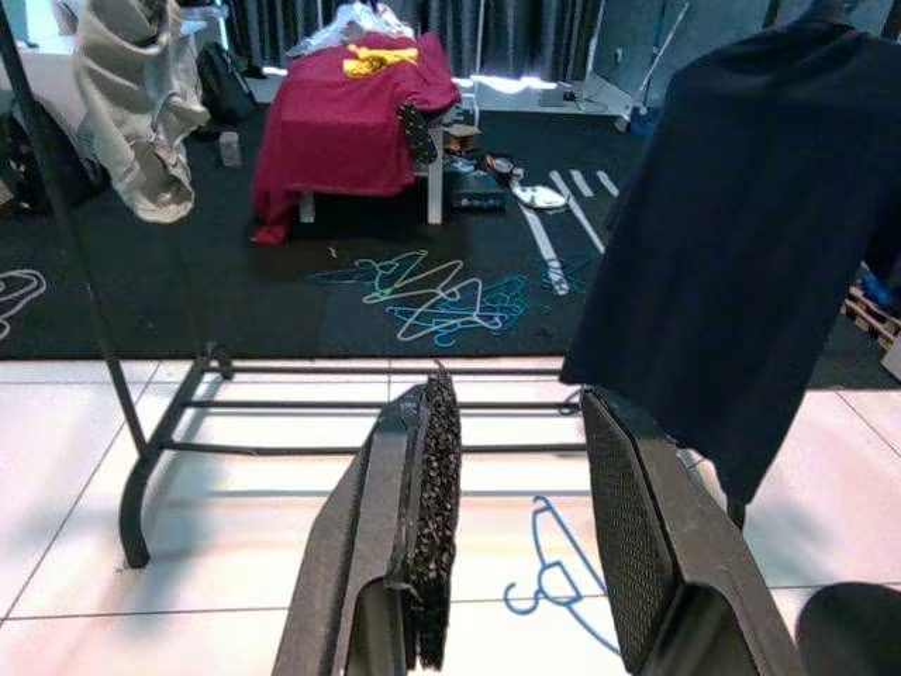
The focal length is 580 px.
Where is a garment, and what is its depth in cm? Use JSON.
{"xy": [135, 69], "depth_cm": 59.1}
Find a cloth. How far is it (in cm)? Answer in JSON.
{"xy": [758, 196], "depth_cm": 68.1}
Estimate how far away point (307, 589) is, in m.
0.068
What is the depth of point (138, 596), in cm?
83.3
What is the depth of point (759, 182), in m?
0.675
